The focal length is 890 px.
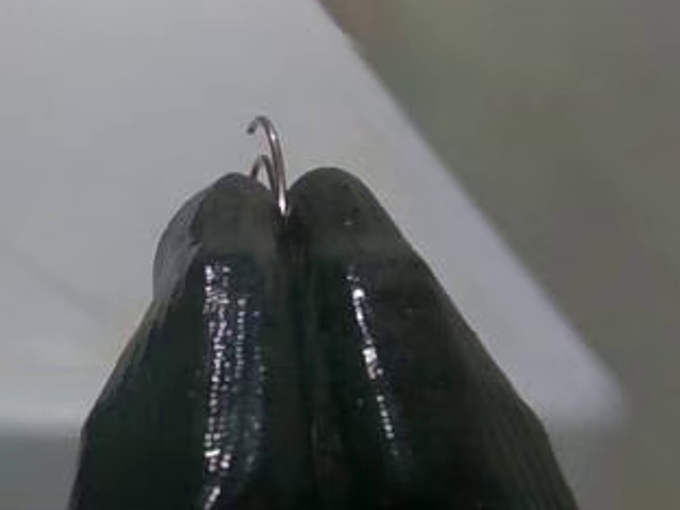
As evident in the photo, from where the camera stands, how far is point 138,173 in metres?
0.39

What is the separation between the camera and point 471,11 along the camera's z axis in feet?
3.16

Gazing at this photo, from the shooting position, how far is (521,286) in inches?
13.48

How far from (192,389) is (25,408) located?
8.00 inches

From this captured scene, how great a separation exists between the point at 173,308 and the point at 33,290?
247mm

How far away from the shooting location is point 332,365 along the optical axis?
0.07 metres

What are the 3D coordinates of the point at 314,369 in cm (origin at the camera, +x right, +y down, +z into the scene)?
(-0.2, 0.9, 7.0)

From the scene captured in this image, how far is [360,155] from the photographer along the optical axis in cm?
43.4

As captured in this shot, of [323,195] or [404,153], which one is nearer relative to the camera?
[323,195]

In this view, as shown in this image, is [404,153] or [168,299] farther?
[404,153]

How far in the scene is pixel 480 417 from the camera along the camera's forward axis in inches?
2.63

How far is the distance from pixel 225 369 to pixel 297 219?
2.5cm

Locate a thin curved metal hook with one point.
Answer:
[266,160]

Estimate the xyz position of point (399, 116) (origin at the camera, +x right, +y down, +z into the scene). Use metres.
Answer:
(0.032, -0.077, 0.489)

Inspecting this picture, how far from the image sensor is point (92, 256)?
0.32 m

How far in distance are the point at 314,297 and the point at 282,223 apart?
0.054 ft

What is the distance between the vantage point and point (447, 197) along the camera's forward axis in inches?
15.95
